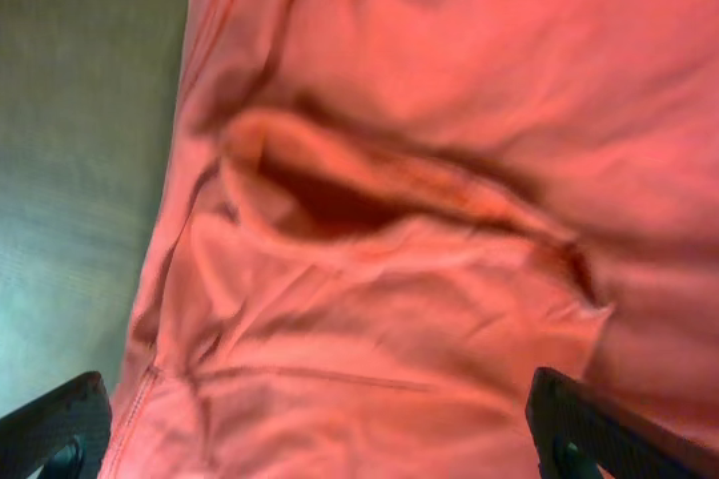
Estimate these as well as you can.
Sideways move to line up with the cloth near x=452, y=217, please. No need to be exact. Tell me briefly. Around 57 mm to the right.
How far does the cloth near x=452, y=217 lie from the point of view of this shot? No need to be exact. Answer in a sentence. The depth is 189 mm.
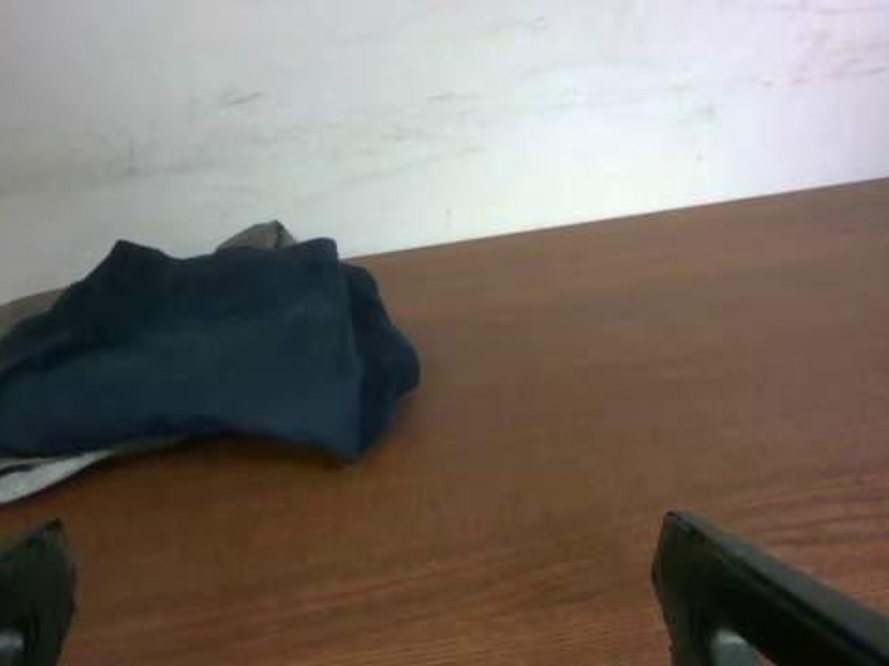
Sideways move to line up with the navy garment near x=237, y=341, please. No need to be exact. Tell me briefly. Around 88 mm to the left.
How far does the navy garment near x=237, y=341 lie from the point of view of this shot? No need to be exact. Answer in a sentence. The depth is 404 mm.
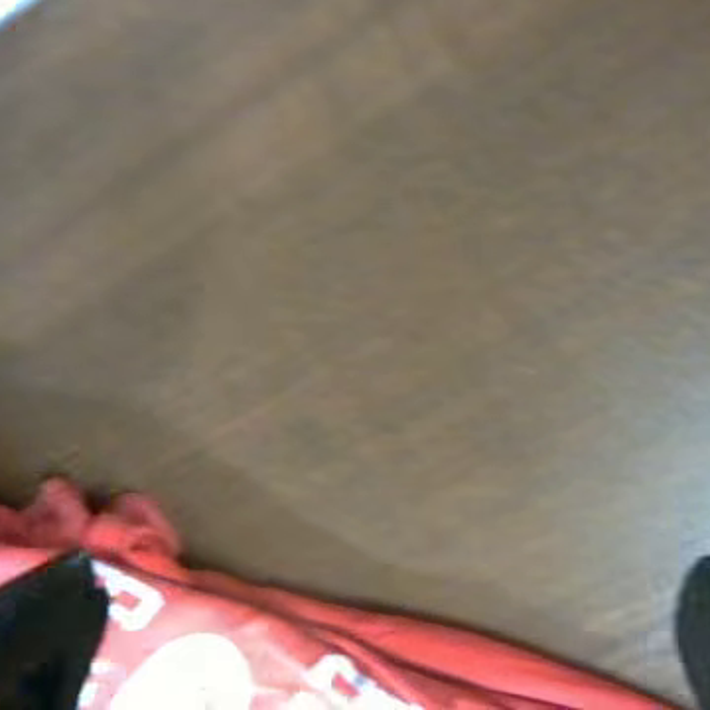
Sideways move to line up with the red fabric near x=279, y=649, please. No need to be exact. Tell me briefly. Around 48 mm to the left.
How far does the red fabric near x=279, y=649 lie from the point of view of this shot? No need to be exact. Answer in a sentence. The depth is 277 mm.
